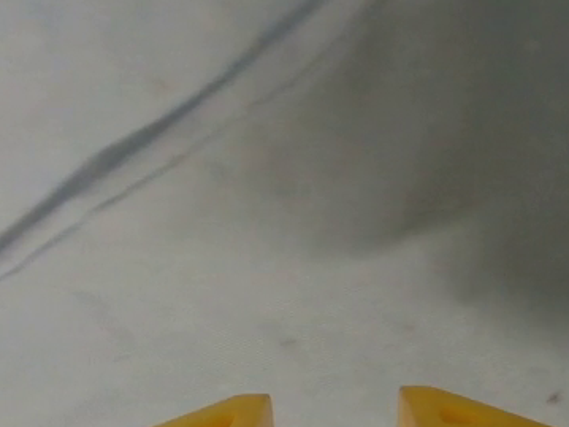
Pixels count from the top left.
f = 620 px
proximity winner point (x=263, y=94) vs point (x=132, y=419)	Point (x=263, y=94).
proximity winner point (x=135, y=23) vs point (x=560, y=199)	Point (x=560, y=199).
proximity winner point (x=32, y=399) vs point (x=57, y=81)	Point (x=57, y=81).
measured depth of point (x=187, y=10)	0.118 m.
